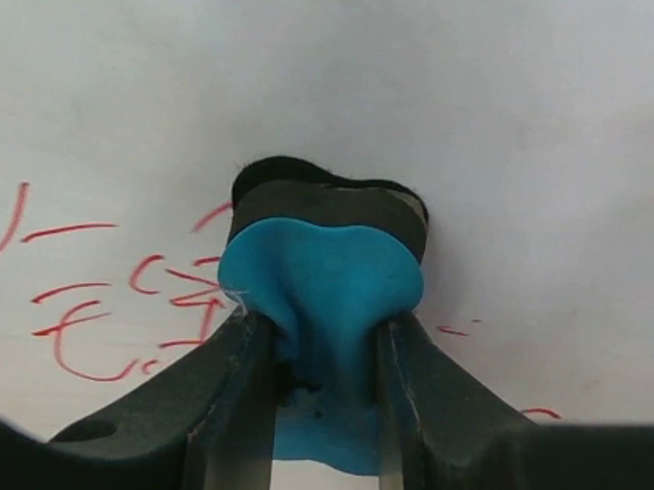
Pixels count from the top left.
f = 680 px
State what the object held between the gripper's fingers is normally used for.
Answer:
It is normally used for wiping marker writing off a whiteboard.
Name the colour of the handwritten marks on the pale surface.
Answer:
Red
Distance of the small blue eraser at (322, 290) from the lens? Answer in a sentence.
Answer:
The estimated depth of the small blue eraser at (322, 290) from the camera is 0.117 meters.
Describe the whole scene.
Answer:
A dark two-fingered gripper holds an eraser with a curvy outline against a pale, smooth surface. Handwritten marks are visible on the surface, mostly to the left of the eraser, and part of the writing is hidden behind it.
